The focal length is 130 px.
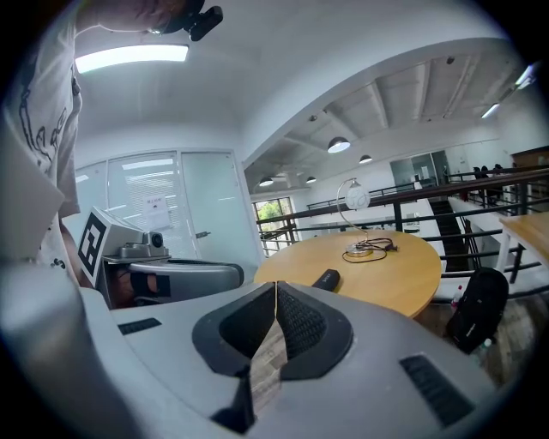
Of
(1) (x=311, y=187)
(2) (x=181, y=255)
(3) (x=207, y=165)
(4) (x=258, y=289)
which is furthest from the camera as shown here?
(1) (x=311, y=187)

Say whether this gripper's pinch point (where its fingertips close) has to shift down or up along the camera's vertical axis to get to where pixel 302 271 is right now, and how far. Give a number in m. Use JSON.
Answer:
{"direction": "down", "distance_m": 0.222}

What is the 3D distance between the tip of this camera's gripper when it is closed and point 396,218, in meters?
1.330

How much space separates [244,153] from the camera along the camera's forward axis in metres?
2.282

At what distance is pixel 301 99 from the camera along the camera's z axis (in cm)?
123.8

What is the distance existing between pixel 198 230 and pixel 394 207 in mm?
2351

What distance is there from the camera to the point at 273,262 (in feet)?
2.725

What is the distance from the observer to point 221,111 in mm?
2120

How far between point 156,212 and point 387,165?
814.3 cm

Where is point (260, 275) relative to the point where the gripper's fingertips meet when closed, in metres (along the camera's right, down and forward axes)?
(-0.082, 0.272, 0.583)

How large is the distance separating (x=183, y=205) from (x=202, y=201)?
302mm

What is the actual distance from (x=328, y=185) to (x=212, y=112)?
5.854 m

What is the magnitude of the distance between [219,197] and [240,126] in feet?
5.306

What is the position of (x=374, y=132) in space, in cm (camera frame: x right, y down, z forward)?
(412.1, -359.6, 408.3)

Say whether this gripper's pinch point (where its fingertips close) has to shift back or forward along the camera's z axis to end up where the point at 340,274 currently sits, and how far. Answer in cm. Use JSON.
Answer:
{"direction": "forward", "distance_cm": 40.1}

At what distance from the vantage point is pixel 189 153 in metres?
1.725

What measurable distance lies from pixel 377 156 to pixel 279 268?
684.7 centimetres

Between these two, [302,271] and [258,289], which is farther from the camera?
[302,271]

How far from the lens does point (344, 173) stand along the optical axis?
5981mm

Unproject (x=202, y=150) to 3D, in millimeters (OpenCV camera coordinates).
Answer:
(-1217, -1121, 1843)

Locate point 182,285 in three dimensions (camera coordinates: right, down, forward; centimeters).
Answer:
(-7.8, 5.6, 8.6)

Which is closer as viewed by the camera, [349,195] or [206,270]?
[206,270]

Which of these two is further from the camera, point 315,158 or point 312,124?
point 315,158

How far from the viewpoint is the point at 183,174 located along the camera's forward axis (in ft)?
5.456

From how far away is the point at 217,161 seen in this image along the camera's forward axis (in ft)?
6.656

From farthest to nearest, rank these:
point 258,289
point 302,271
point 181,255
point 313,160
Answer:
point 313,160
point 181,255
point 302,271
point 258,289

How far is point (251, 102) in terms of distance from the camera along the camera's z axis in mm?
1958
